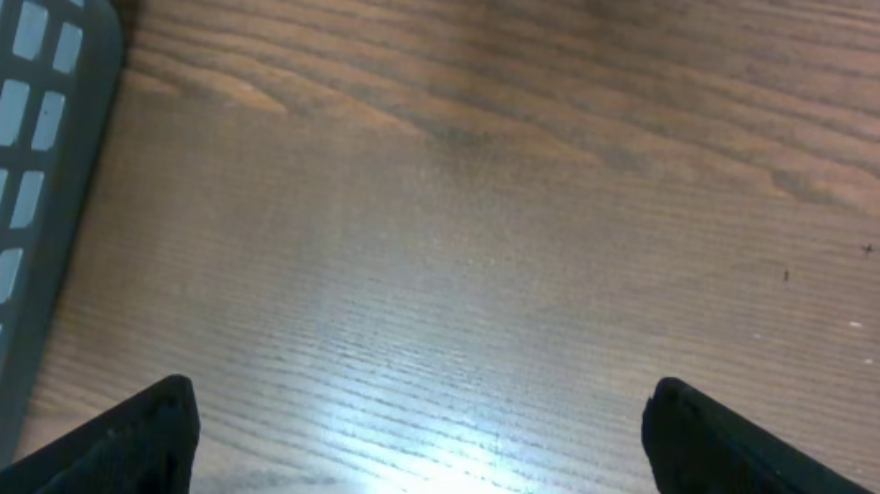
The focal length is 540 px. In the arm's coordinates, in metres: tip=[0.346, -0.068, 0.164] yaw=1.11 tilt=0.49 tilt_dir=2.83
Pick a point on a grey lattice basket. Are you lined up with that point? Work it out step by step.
Grey lattice basket: at (2, 25)
Where the gripper would land: (443, 295)
Error right in the picture ≈ -0.163 m
Error up in the picture ≈ 0.108 m
Picture right, in the arm's axes = (cos(yaw), sin(yaw)) = (cos(1.11), sin(1.11)) = (0.445, 0.896)
Picture up, in the arm's axes = (-sin(yaw), cos(yaw)) = (-0.896, 0.445)
Move = error right × picture right + error up × picture up = -0.163 × (0.445, 0.896) + 0.108 × (-0.896, 0.445) = (-0.169, -0.098) m
Target = tip + move = (0.346, -0.068) + (-0.169, -0.098) = (0.177, -0.166) m
Distance to move = √((-0.169)² + (-0.098)²) = 0.195 m
Lined up (within 0.02 m)? 0.195 ≥ 0.02, so no
